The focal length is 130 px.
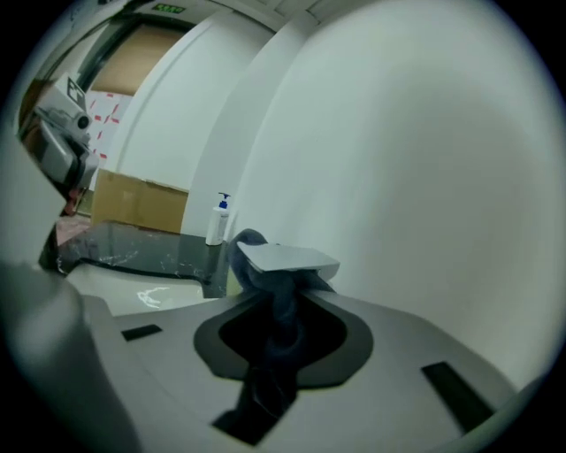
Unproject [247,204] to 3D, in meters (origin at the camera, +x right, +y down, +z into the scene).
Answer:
(-0.133, -0.068, 0.473)

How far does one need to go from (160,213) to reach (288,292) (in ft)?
3.126

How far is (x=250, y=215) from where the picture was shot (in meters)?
0.434

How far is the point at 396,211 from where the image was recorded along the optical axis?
13.3 cm

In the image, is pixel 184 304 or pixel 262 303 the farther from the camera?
pixel 184 304

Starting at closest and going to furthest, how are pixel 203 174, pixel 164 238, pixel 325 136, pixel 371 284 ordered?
pixel 371 284, pixel 325 136, pixel 164 238, pixel 203 174

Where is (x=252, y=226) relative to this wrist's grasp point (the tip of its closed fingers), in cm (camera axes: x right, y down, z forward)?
(-8.9, -4.2, 29.9)

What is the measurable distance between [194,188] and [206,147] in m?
0.183

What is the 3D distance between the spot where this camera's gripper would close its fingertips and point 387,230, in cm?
14.3

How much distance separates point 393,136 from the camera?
5.54 inches

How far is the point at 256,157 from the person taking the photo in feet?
1.663

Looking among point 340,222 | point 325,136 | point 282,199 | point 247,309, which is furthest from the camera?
point 282,199

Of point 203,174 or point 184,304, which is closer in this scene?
point 184,304

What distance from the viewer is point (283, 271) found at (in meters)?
0.099

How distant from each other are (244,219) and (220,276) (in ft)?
0.702

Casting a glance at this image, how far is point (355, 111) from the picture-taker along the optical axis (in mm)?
193

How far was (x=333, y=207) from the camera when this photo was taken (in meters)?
0.205

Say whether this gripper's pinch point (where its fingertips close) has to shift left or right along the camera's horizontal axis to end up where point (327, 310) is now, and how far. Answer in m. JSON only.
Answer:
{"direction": "right", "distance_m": 0.033}

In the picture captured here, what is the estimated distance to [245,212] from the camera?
0.475 metres

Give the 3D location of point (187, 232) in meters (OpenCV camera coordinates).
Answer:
(-0.420, 0.039, 0.513)

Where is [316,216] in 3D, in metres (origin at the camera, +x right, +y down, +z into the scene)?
(0.056, -0.012, 0.229)

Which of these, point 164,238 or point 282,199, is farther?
point 164,238

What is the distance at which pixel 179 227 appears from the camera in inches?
29.36

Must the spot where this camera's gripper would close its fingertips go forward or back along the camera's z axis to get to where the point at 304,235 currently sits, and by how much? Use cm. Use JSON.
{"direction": "forward", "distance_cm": 13.3}

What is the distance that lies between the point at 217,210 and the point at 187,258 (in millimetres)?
207

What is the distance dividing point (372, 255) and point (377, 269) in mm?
18

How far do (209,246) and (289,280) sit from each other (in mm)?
463
